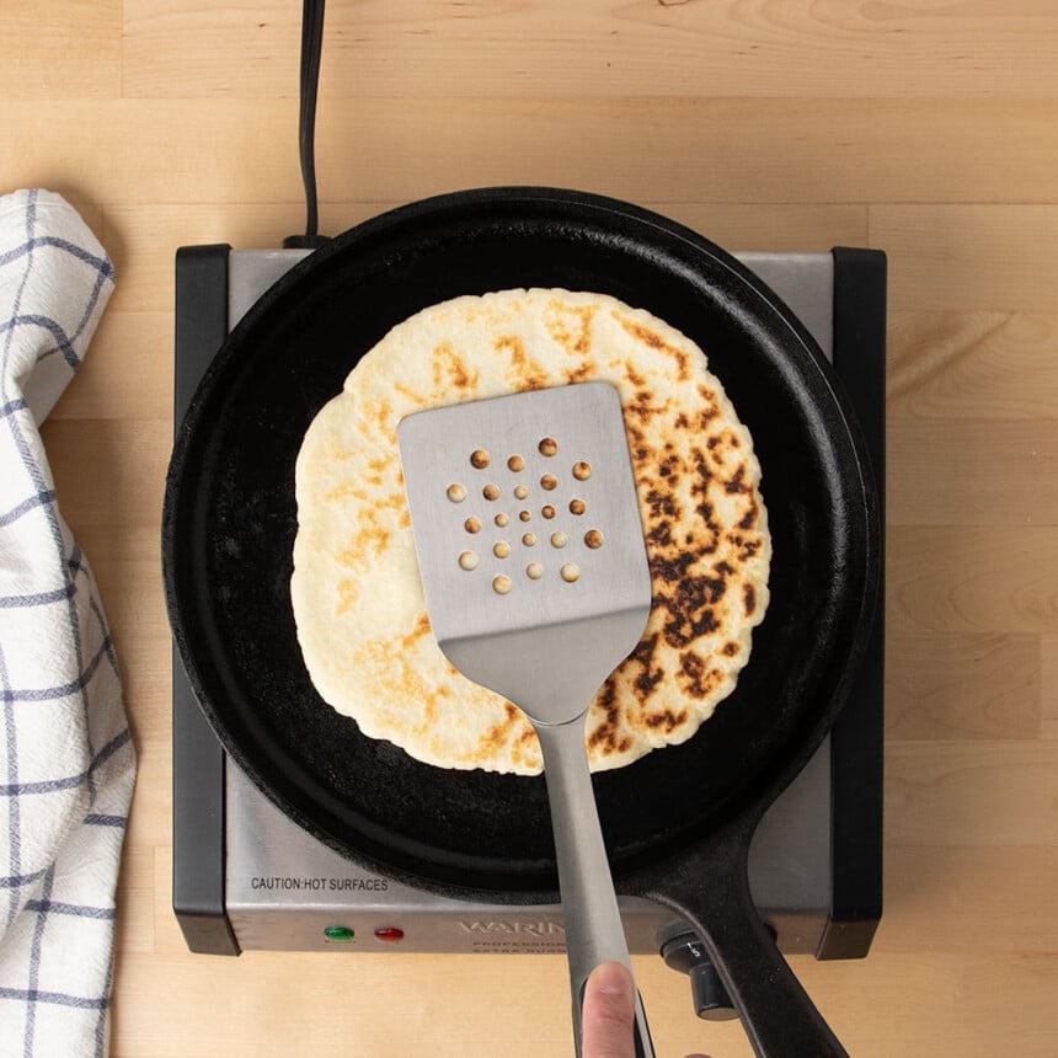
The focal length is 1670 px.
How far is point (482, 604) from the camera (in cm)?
58.9
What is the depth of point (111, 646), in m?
0.682
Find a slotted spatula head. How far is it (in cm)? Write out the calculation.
Position in the image: (530, 541)
Endpoints: (506, 396), (560, 721)
Span in the image = √((560 − 506)² + (721 − 396)²) = 329 px
Real span ≈ 11.7 cm
Distance = focal length × real span ÷ span in the image = 1670 × 11.7 ÷ 329 = 59.4 cm
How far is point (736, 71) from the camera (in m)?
0.704
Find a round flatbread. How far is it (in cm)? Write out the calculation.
Position in the image: (671, 492)
Endpoints: (294, 607), (755, 459)
Span in the image = √((755 − 294)² + (607 − 459)²) = 484 px
Real span ≈ 17.8 cm
Distance = focal length × real span ÷ span in the image = 1670 × 17.8 ÷ 484 = 61.4 cm
